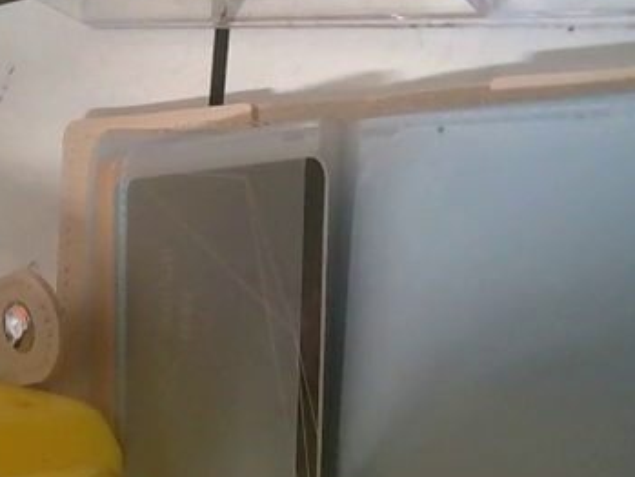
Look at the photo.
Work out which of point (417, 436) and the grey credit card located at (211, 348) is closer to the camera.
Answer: point (417, 436)
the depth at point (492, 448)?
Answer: 9 cm
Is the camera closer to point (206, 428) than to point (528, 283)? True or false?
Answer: false
